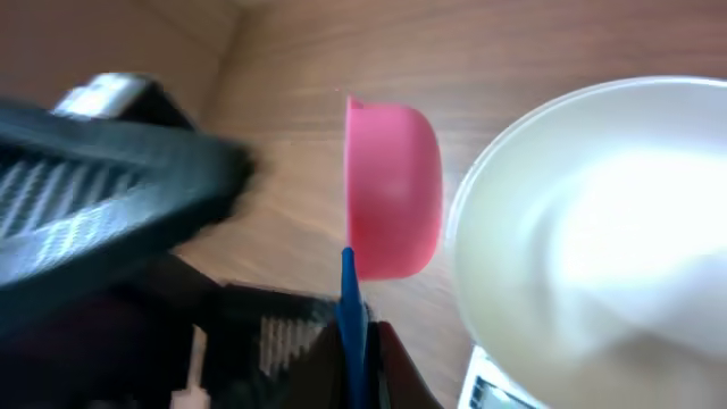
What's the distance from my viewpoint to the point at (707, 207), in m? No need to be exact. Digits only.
0.20

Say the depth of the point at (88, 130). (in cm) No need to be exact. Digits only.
7

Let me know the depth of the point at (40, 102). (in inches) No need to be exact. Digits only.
23

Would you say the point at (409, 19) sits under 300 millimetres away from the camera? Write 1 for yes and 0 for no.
0

